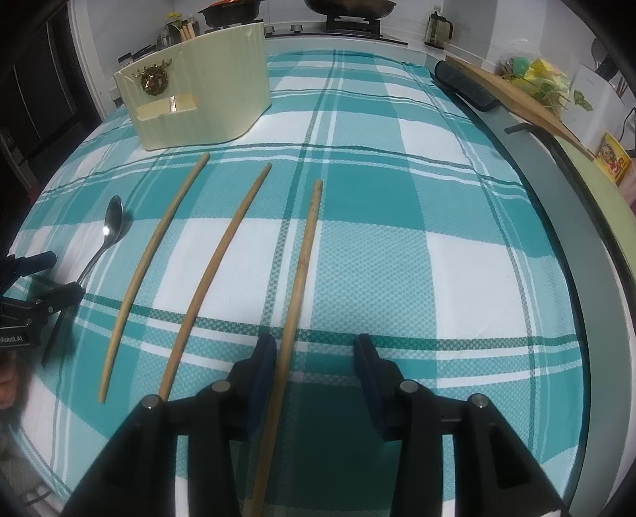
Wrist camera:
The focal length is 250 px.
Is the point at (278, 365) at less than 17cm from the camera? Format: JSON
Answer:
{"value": true}
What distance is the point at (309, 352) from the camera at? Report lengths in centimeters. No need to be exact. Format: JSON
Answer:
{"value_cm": 12}
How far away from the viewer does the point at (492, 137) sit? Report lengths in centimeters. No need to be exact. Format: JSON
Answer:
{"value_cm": 24}
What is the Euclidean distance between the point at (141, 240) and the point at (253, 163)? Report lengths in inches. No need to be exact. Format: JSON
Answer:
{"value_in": 5}
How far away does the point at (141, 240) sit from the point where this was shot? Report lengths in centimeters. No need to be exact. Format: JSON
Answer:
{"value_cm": 16}
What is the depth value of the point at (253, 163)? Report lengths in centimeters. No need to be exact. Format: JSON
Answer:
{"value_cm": 20}
